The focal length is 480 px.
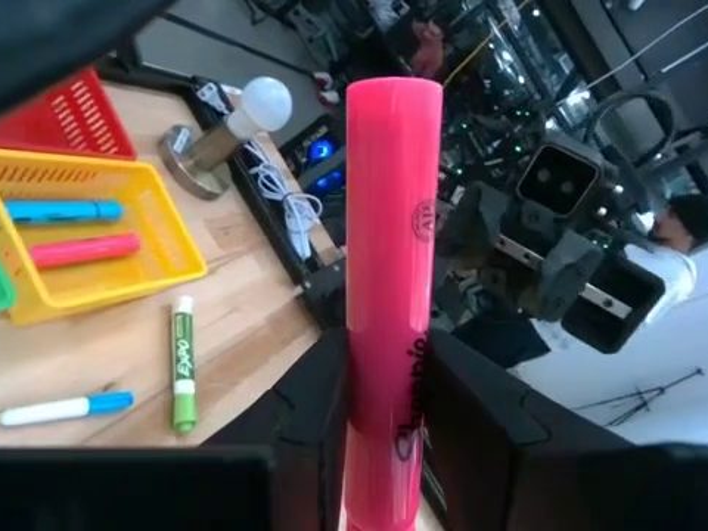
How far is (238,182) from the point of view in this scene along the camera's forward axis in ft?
2.118

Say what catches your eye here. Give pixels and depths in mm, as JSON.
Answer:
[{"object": "barrel", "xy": [385, 421], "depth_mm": 99}, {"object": "pink marker", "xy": [83, 250], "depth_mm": 362}, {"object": "blue marker", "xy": [62, 210], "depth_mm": 363}]

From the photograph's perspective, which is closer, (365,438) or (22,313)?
(365,438)

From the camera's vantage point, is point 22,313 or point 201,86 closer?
point 22,313

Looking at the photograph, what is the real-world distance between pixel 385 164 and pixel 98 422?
12.85 inches

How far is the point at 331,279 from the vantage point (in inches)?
26.62

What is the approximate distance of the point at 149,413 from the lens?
36.2 centimetres

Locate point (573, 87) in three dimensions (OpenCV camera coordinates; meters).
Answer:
(1.837, -1.493, 4.038)

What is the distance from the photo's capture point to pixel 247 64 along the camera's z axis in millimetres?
3401

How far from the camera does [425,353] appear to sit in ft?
0.308

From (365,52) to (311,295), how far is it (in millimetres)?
4225

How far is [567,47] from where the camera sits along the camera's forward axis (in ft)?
13.420

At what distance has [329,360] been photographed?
0.086m

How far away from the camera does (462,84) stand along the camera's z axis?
13.517ft

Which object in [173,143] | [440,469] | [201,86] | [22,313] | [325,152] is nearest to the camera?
[440,469]

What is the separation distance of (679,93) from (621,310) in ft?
14.745

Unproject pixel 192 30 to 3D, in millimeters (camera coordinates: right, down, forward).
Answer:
(-1003, -1458, 2933)

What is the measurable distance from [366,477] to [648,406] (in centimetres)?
459.5
